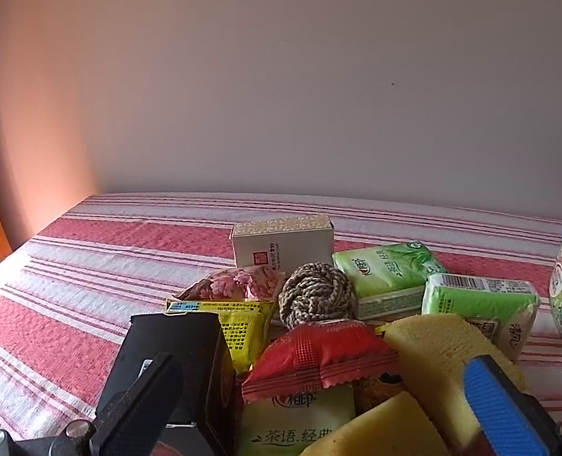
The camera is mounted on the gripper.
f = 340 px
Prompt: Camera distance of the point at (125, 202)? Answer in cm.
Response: 46.5

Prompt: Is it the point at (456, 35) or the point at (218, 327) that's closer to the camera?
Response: point at (218, 327)

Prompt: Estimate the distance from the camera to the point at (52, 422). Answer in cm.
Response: 15.2

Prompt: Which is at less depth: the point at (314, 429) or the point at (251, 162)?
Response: point at (314, 429)

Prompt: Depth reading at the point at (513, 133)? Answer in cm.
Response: 30.8

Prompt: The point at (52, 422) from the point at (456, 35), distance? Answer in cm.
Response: 48.1

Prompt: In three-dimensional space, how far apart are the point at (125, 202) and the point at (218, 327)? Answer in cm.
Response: 38.1

